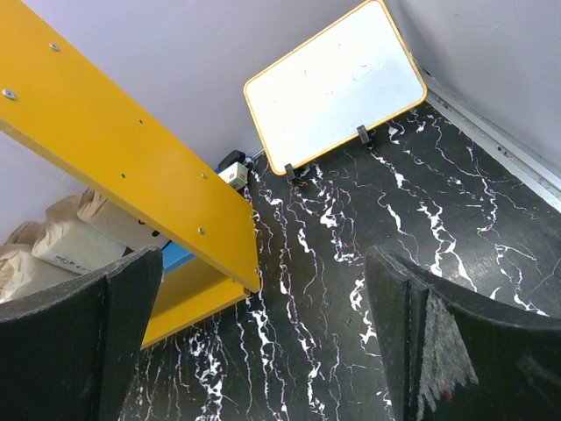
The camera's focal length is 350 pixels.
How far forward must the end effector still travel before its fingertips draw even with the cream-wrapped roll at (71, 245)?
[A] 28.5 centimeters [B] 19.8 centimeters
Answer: [B]
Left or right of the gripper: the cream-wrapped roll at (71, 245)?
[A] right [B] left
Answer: [B]
